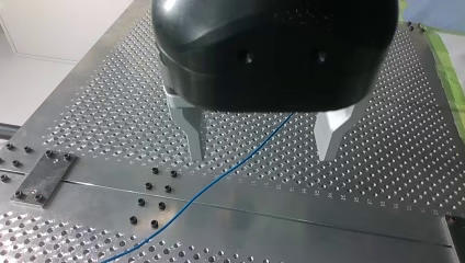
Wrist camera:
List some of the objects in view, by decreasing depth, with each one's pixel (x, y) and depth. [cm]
1. green tape: [448, 76]; 77.7 cm
2. metal plate: [40, 185]; 49.1 cm
3. metal plate: [83, 223]; 45.8 cm

